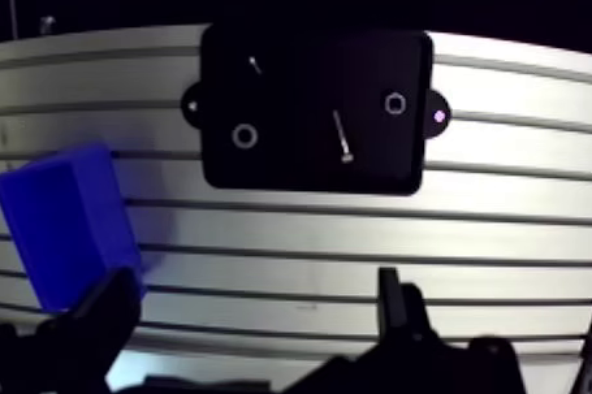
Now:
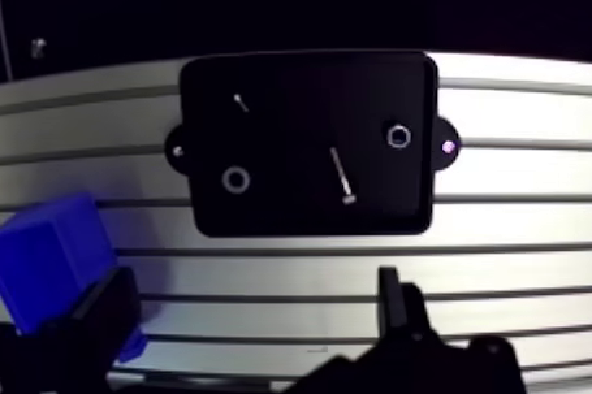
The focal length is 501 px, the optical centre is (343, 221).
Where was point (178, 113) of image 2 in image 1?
[197, 72]
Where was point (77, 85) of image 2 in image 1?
[104, 41]
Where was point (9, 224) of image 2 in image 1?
[26, 167]
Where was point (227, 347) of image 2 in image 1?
[222, 300]
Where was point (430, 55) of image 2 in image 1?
[427, 33]
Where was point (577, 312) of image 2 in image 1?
[554, 286]
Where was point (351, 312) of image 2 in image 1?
[341, 271]
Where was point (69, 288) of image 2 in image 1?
[76, 235]
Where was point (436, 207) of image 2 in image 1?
[425, 172]
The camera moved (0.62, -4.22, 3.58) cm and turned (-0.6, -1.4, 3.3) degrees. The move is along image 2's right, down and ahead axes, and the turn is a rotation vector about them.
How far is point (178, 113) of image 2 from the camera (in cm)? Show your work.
Match in image 1: (197, 72)
Lens distortion: too large to triangulate
Depth ≈ 39.1 cm
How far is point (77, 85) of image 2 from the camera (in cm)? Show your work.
Match in image 1: (104, 41)
Lens distortion: too large to triangulate
Depth ≈ 37.7 cm
